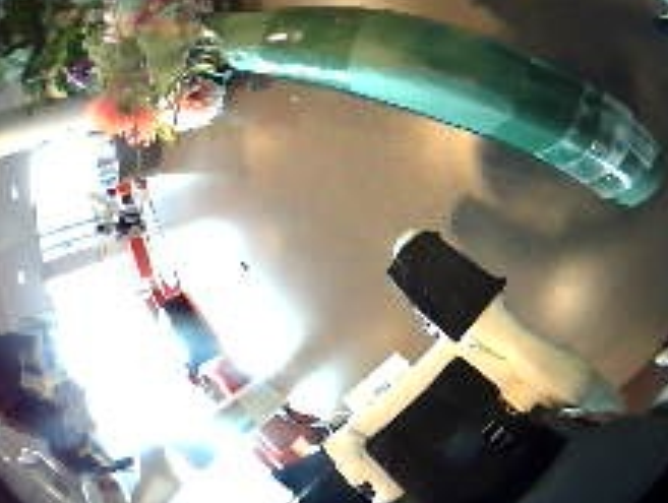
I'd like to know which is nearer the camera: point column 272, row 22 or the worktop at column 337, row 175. Point column 272, row 22.
